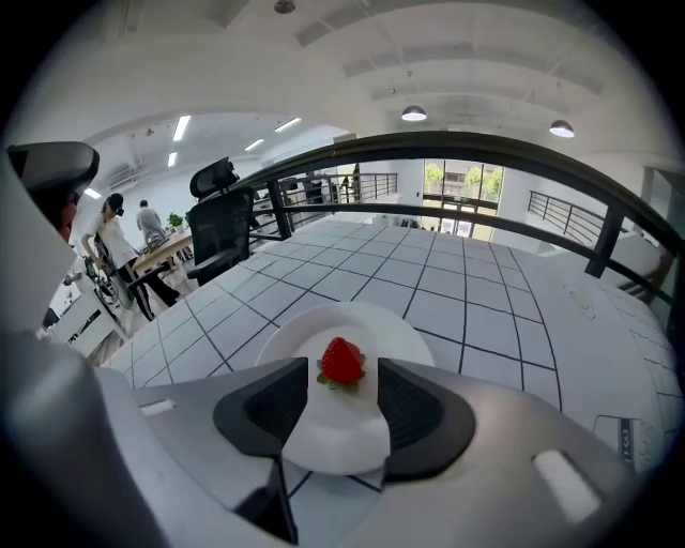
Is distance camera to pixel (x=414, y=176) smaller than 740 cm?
yes

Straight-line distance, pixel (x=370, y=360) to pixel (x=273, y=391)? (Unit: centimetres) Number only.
9

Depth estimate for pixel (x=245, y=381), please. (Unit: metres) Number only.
0.06

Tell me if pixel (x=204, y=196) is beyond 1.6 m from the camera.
no

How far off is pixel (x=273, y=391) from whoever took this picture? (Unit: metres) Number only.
0.06

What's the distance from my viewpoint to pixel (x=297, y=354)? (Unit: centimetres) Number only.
14

